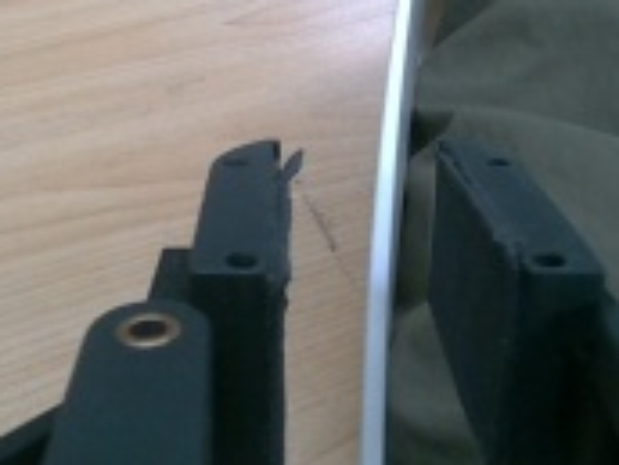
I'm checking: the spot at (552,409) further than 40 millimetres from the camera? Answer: yes
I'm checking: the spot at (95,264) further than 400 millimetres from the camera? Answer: no
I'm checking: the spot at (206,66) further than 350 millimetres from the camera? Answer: no
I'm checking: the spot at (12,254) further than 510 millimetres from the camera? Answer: no
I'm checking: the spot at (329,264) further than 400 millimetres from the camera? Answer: no
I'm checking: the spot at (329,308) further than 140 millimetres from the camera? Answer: yes
